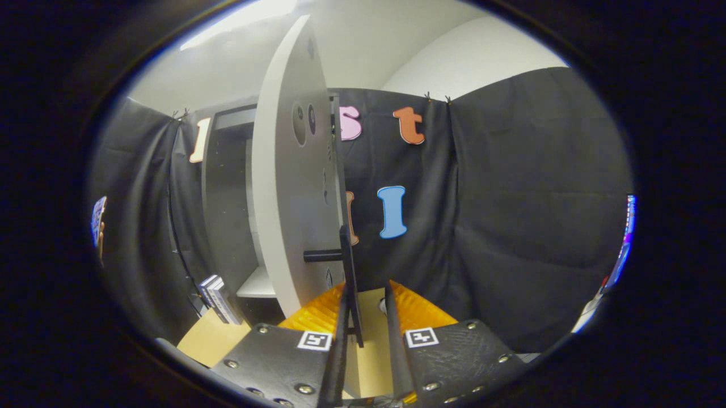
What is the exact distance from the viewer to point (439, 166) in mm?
1077

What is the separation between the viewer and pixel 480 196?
0.95 m

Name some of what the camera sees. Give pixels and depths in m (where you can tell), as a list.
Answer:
- white shelf (256,284): 0.468 m
- open cabinet (226,187): 0.479 m
- small striped box (218,300)
- light grey cabinet door (289,187)
- tan tabletop (207,340)

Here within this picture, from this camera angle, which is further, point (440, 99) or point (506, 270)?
point (440, 99)

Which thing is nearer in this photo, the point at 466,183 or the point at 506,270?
the point at 506,270

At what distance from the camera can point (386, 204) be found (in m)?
1.03

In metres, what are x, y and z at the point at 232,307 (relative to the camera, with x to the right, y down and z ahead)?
(-0.402, 0.331, 0.370)

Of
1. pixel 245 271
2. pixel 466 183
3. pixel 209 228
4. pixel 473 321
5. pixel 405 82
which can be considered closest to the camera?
pixel 473 321

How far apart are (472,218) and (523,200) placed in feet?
1.28

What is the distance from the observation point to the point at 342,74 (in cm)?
191.8

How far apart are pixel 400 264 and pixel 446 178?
695mm

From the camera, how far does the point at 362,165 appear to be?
37.10 inches

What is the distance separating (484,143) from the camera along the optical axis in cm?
85.4

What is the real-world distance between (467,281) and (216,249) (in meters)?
1.38

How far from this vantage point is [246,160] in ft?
2.05

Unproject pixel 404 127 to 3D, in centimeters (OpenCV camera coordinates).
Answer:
(22.4, -58.1, 99.7)

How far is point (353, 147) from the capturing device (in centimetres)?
90.6

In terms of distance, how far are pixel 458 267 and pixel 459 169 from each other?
78.9 centimetres
